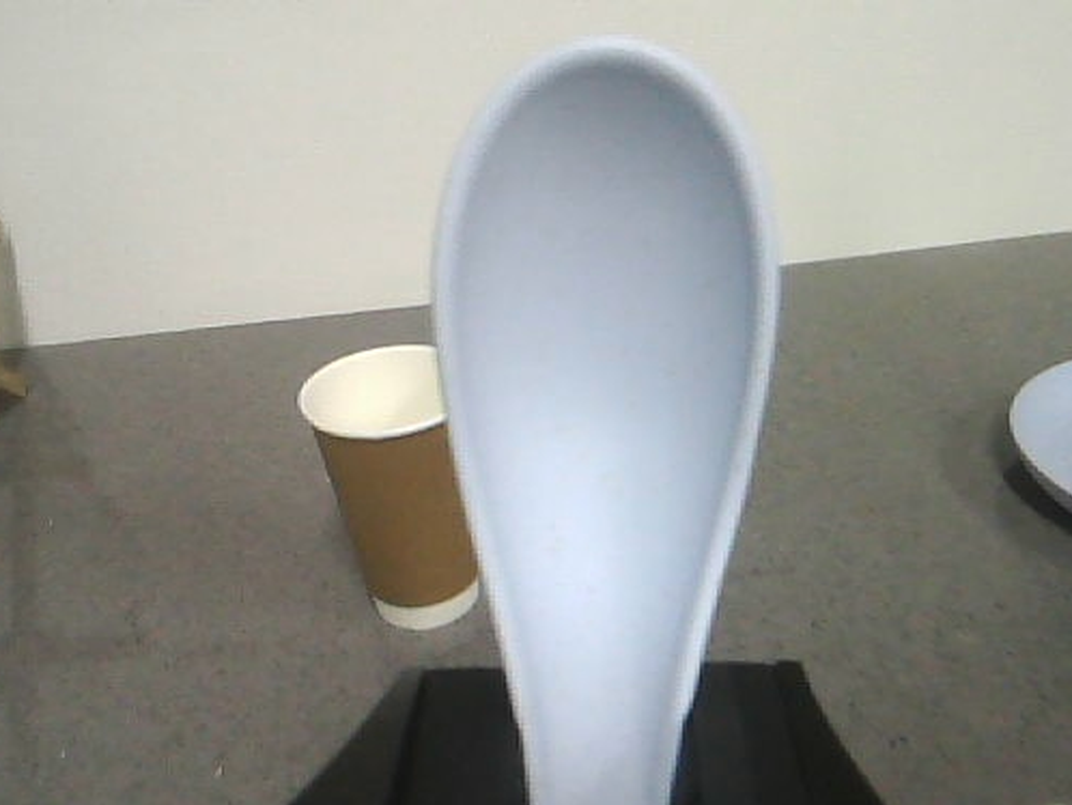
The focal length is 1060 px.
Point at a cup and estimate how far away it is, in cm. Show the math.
Pixel: (373, 410)
Opposite edges: (361, 351), (414, 630)
Size in pixels = sqrt((414 - 361)**2 + (630 - 351)**2) = 284 px
Physical size ~ 15.0 cm
Depth = focal length * physical size / size in pixels = 1060 * 15.0 / 284 = 56.0 cm
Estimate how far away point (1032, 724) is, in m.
0.491
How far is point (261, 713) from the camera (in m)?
0.522
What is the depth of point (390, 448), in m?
0.490
